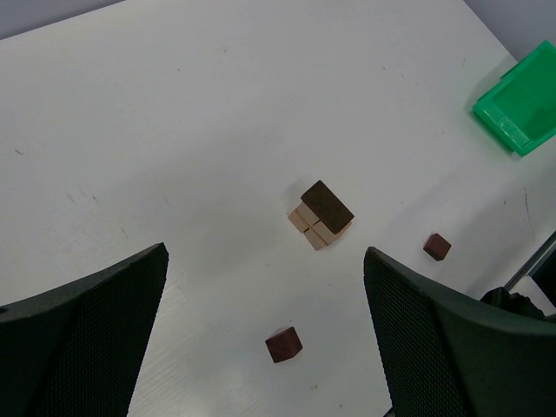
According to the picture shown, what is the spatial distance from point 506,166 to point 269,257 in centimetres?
45.5

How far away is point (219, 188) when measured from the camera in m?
0.47

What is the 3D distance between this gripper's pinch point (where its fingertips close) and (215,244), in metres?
0.30

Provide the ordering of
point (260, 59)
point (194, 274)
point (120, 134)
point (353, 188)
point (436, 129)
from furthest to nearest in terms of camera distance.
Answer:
point (436, 129) → point (260, 59) → point (353, 188) → point (120, 134) → point (194, 274)

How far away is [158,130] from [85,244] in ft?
0.58

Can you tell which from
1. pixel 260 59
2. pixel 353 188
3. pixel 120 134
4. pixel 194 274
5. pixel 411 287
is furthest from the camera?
pixel 260 59

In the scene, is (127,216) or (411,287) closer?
(411,287)

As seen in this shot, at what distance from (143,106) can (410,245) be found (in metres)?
0.43

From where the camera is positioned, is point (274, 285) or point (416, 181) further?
point (416, 181)

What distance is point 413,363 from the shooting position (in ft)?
0.30

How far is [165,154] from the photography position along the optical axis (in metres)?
0.46

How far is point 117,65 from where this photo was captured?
0.49 m

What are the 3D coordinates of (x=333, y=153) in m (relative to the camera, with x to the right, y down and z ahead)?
(0.086, -0.088, 0.521)

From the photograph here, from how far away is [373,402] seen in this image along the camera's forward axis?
427mm

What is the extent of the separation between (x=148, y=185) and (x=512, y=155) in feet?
2.01

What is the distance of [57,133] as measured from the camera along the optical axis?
44.1 cm

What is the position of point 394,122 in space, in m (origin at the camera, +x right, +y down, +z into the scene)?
(0.197, -0.148, 0.566)

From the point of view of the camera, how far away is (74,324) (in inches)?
3.24

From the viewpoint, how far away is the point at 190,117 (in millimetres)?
488

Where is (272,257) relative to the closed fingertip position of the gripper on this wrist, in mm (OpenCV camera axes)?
(0, 45, 304)

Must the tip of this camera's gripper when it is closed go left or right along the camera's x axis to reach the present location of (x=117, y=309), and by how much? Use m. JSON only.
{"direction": "left", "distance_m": 0.043}

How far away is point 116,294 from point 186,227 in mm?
344

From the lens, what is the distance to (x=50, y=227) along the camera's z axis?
0.41m

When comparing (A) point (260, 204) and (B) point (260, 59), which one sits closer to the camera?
(A) point (260, 204)

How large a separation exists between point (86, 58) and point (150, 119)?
131 millimetres

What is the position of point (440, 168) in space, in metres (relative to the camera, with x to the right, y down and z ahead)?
(0.270, -0.069, 0.557)

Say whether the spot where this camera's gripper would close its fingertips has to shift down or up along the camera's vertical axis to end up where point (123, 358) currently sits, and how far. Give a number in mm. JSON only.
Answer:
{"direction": "down", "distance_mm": 30}
